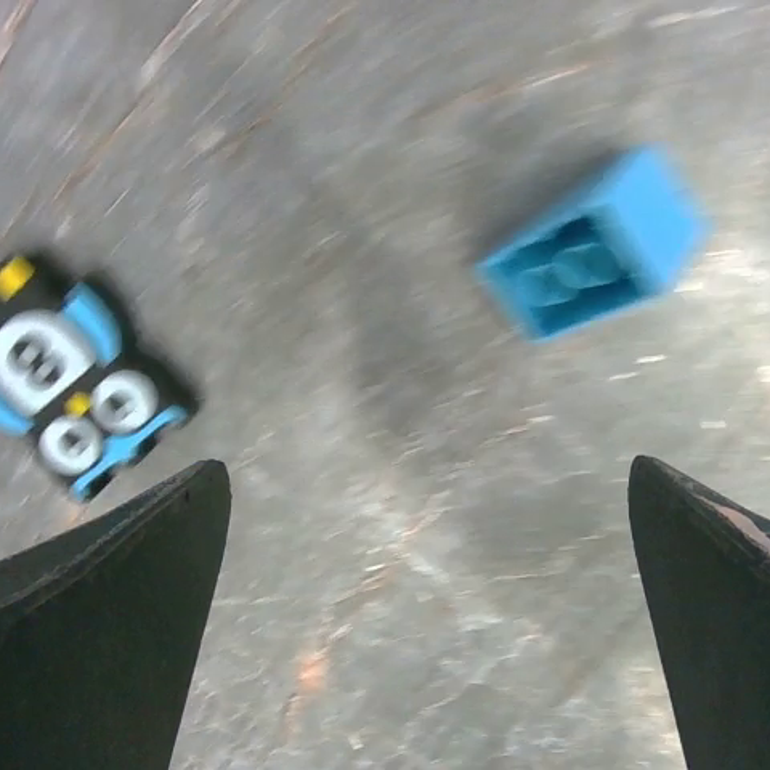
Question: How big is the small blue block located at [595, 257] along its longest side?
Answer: 6.0 cm

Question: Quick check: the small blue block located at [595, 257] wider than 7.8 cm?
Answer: No

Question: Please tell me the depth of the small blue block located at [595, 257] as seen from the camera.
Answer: 19.2 cm

